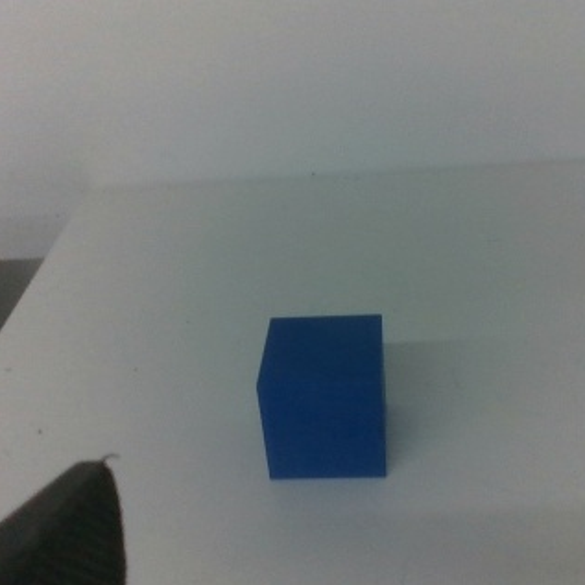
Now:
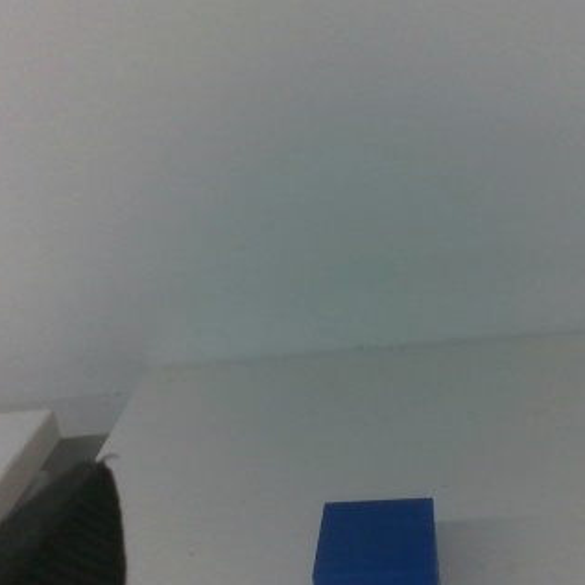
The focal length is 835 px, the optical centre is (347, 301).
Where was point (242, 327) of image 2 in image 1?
[188, 145]
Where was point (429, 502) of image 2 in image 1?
[377, 319]
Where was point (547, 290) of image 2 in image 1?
[510, 113]
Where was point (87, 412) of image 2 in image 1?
[25, 233]
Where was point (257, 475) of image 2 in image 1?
[202, 295]
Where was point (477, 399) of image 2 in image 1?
[432, 224]
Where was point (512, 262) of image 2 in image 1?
[475, 81]
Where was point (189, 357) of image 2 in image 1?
[131, 176]
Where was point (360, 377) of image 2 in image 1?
[312, 200]
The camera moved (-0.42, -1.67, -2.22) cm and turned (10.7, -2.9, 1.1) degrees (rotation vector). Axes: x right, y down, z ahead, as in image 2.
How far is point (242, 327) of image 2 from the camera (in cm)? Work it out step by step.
In image 1: (188, 145)
Lens distortion: small
Corrected for the turn = (188, 145) rotated by (-10.7, 2.9, -1.1) degrees = (232, 306)
Disparity in y = 306 - 327 = -21 px
Pixels from centre = 306 - 301 = 5 px
Depth = (focal length × move down - pixels from centre × move ahead) / disparity = (835 × (-1.67) - 5 × (-2.22)) / (-21) = (-1394.45 - (-11.1)) / (-21) = -1383.35 / (-21) = 65.9 cm
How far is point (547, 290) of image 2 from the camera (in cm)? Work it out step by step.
In image 1: (510, 113)
Lens distortion: small
Corrected for the turn = (510, 113) rotated by (-10.7, 2.9, -1.1) degrees = (548, 267)
Disparity in y = 267 - 290 = -23 px
Pixels from centre = 267 - 301 = -34 px
Depth = (focal length × move down - pixels from centre × move ahead) / disparity = (835 × (-1.67) - (-34) × (-2.22)) / (-23) = (-1394.45 - 75.48) / (-23) = -1469.93 / (-23) = 63.9 cm
